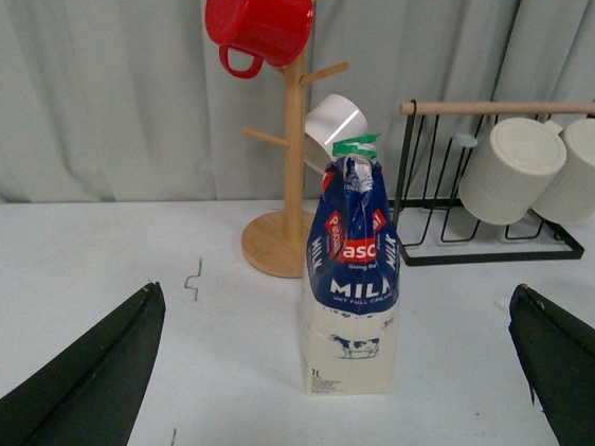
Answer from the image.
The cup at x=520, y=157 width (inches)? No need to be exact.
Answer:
Roughly 3 in.
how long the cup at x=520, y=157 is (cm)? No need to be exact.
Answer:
It's about 12 cm long.
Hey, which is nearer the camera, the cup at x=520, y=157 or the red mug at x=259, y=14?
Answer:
The nearer one is the red mug.
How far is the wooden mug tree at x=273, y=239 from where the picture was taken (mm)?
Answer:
Depth: 516 mm.
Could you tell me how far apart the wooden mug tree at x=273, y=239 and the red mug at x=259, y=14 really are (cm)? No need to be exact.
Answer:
27 cm or so.
